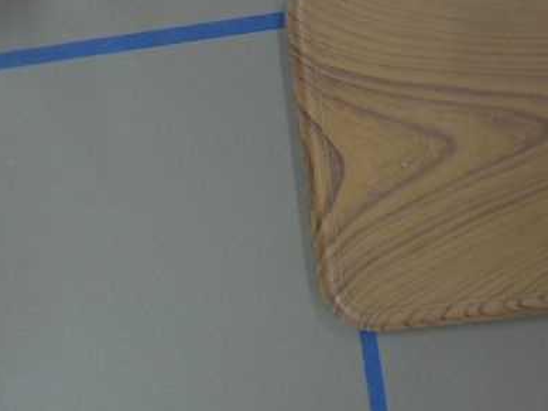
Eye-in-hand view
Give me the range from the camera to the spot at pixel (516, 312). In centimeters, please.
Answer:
38.8
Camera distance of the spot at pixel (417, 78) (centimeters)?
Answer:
38.0
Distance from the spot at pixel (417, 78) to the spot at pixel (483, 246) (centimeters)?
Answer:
10.4
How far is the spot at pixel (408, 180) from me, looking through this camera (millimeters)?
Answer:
383
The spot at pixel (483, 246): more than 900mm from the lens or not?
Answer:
nope
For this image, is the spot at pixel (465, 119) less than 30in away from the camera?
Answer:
yep
